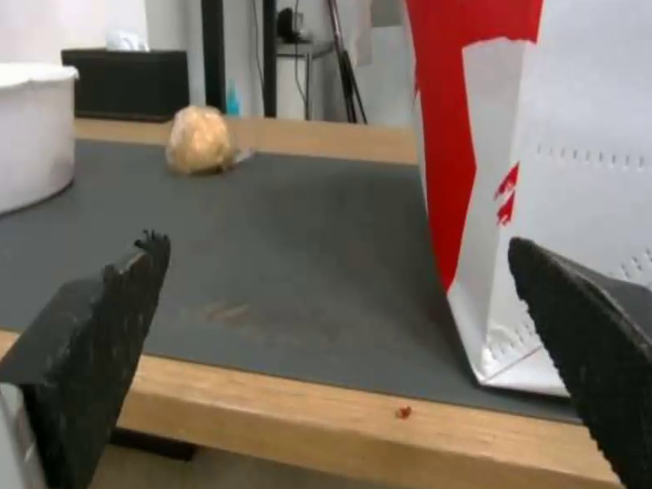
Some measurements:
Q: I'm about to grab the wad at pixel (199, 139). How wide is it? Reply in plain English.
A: The width of the wad at pixel (199, 139) is 81 mm.
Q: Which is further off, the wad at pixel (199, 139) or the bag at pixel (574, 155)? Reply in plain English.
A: Of the wad at pixel (199, 139) and the bag at pixel (574, 155), the more distant from the viewpoint is the wad.
